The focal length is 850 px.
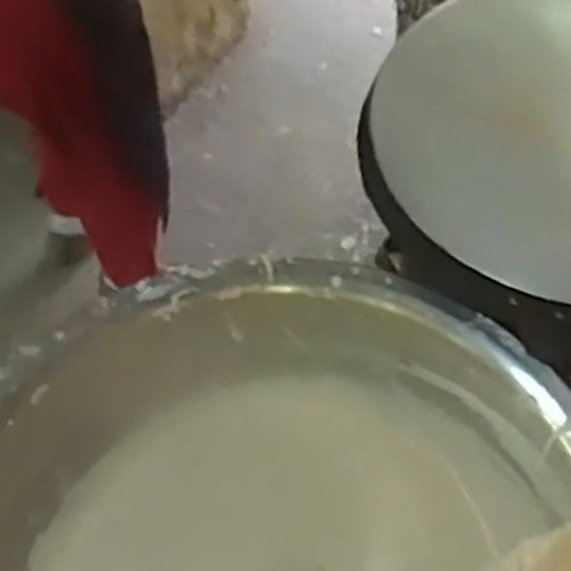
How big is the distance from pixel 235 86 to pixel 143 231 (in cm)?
59.9

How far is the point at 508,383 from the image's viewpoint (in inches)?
27.26

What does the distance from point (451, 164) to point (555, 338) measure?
164 mm

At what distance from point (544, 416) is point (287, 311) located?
23.6 centimetres

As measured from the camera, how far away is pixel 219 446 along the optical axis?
81.9 centimetres

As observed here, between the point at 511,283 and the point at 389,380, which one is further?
the point at 389,380

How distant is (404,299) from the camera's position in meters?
0.718

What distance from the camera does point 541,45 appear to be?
0.753 metres

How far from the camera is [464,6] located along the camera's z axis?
2.630 ft

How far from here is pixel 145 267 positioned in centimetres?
142.7

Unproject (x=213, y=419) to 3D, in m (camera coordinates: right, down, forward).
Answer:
(-0.068, 0.128, 0.821)

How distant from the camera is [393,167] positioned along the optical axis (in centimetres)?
69.6

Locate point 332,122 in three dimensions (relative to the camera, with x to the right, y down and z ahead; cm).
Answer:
(10.2, -34.8, 182.0)

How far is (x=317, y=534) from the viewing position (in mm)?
817

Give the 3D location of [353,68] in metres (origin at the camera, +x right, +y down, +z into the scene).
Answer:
(0.157, -0.495, 1.939)

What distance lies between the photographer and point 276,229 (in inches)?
66.56

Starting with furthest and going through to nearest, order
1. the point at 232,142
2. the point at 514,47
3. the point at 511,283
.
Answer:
the point at 232,142 > the point at 514,47 > the point at 511,283

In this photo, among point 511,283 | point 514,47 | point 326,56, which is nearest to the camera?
point 511,283

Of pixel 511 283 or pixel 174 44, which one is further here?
pixel 174 44

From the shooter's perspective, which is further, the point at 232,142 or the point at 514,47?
the point at 232,142

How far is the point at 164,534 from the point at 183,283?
0.244 meters

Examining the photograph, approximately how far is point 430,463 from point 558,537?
0.261m

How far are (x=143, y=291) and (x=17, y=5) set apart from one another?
0.423m
